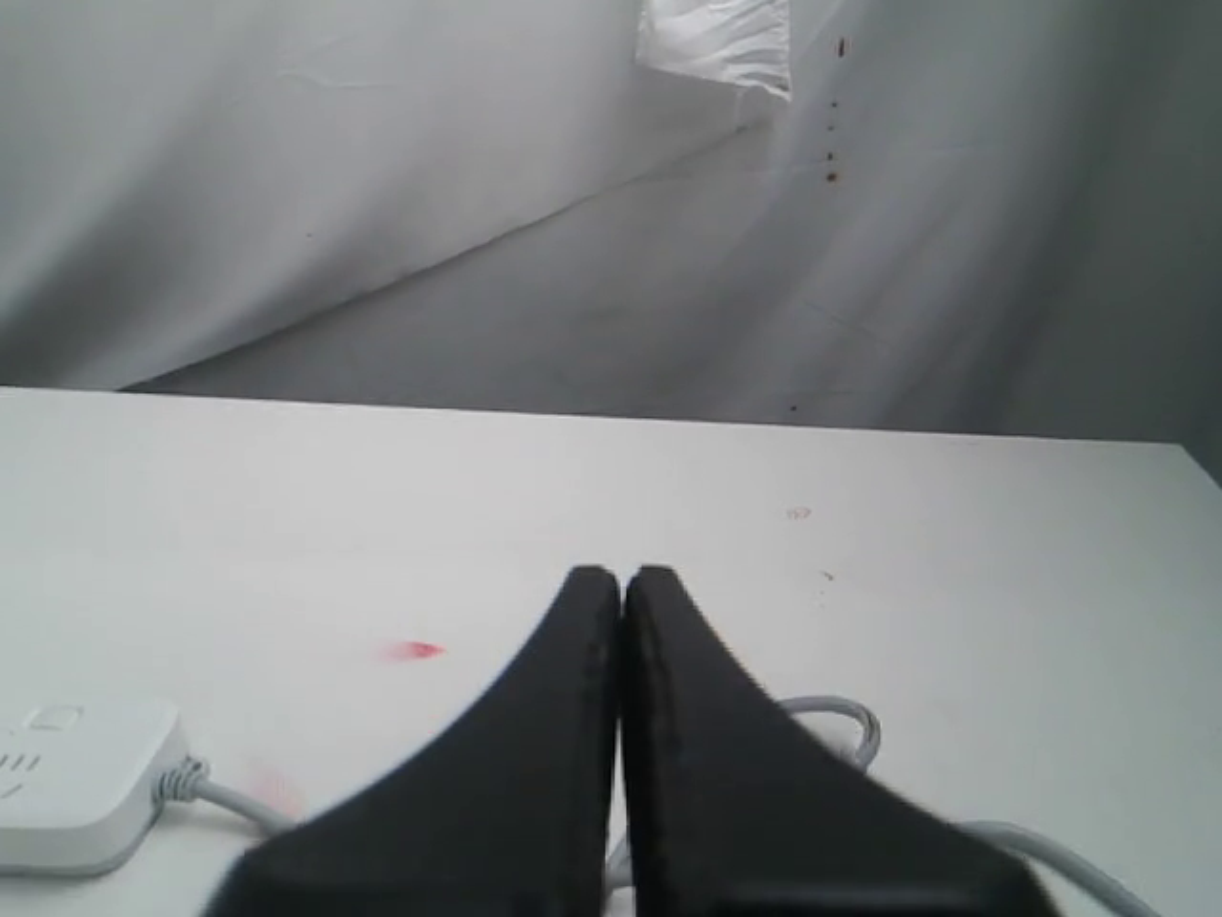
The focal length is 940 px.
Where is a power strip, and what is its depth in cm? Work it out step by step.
Position in the image: (83, 765)
Endpoints: (93, 702), (93, 874)
Apparent span = 874 - 702 = 172 px
Real span ≈ 6.9 cm
Distance from the camera = focal length · real span / apparent span = 940 · 6.9 / 172 = 37.7 cm
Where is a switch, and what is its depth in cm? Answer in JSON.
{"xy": [62, 717], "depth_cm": 38.2}
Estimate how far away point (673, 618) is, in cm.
10.1
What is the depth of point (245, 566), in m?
0.53
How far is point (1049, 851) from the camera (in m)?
0.35
